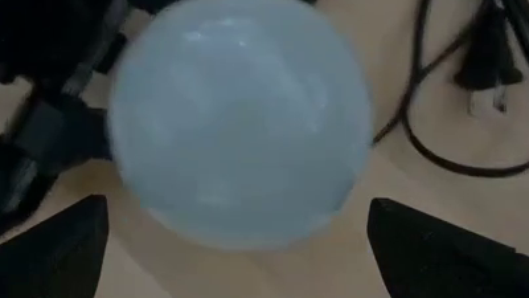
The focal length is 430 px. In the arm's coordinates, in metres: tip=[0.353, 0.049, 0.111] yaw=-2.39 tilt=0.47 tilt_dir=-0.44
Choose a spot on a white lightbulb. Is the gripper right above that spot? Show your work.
White lightbulb: at (270, 130)
Going straight down, the gripper lands at: (243, 206)
Error right in the picture ≈ 0.008 m
Error up in the picture ≈ 0.017 m
Picture right, in the arm's axes = (cos(yaw), sin(yaw)) = (cos(-2.39), sin(-2.39)) = (-0.731, -0.683)
Picture up, in the arm's axes = (-sin(yaw), cos(yaw)) = (0.683, -0.731)
Move = error right · picture right + error up · picture up = 0.008 · (-0.731, -0.683) + 0.017 · (0.683, -0.731) = (0.006, -0.018) m
Target = tip + move = (0.353, 0.049) + (0.006, -0.018) = (0.359, 0.031) m
Distance to move = √(0.006² + (-0.018)²) = 0.019 m
Lined up (within 0.02 m)? 0.019 < 0.02, so yes
